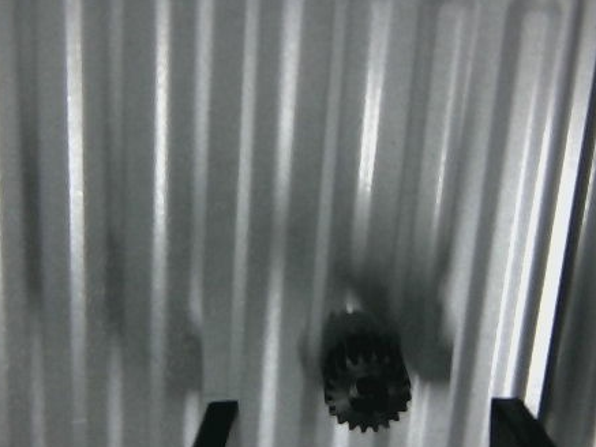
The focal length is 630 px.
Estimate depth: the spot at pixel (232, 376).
16.8 cm from the camera.
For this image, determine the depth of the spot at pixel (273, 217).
Roughly 15.7 cm.
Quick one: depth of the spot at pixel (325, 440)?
It's roughly 17.2 cm from the lens.
